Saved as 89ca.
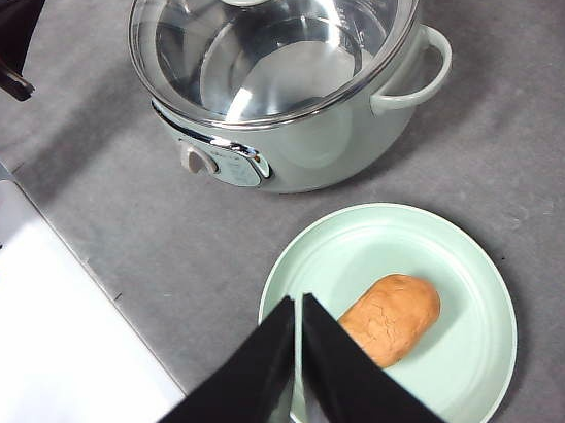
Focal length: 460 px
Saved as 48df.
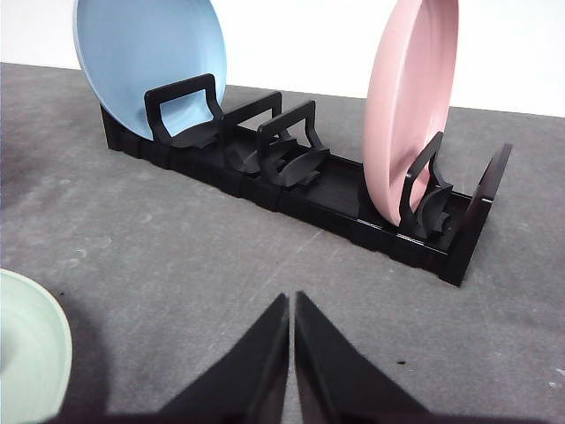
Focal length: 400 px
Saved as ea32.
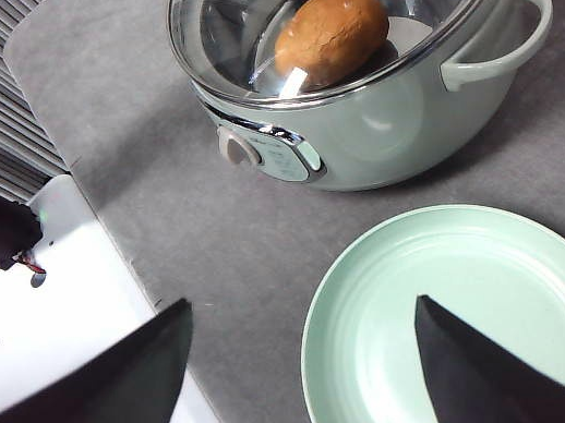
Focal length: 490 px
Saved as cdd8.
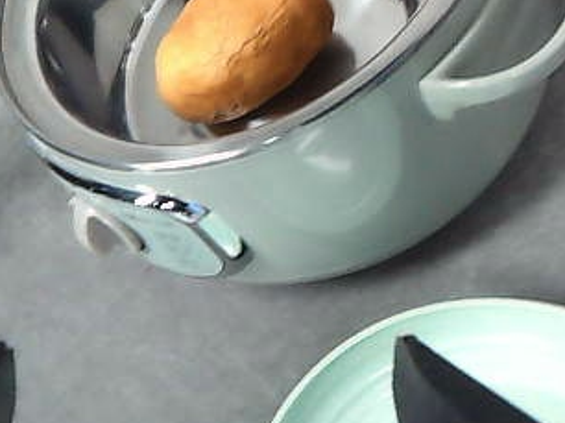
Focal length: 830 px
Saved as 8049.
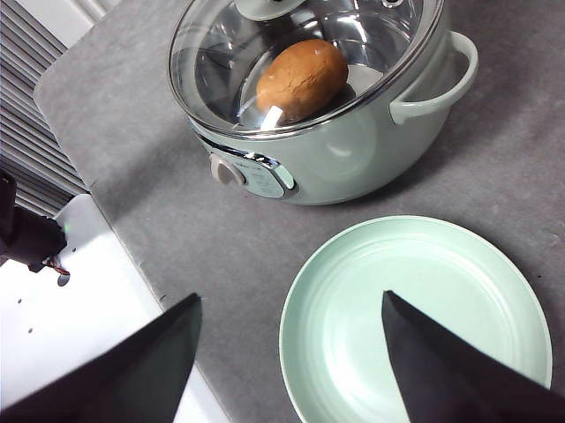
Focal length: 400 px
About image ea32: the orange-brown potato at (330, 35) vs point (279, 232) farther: point (279, 232)
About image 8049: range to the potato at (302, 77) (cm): 36
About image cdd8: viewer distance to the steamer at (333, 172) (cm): 32
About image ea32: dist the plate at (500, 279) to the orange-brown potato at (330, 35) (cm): 21
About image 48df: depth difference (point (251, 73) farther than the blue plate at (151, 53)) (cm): 25
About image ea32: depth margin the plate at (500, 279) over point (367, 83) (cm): 5
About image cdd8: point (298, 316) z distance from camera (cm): 41
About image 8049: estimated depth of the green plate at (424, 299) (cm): 33
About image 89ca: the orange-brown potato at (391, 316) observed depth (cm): 34
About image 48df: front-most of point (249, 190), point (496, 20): point (249, 190)
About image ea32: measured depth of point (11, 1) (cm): 137
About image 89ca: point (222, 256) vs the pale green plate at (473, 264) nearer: pale green plate at (473, 264)
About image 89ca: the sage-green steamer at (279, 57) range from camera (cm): 50
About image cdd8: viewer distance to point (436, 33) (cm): 30
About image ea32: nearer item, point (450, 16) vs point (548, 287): point (450, 16)
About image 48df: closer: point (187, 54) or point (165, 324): point (165, 324)
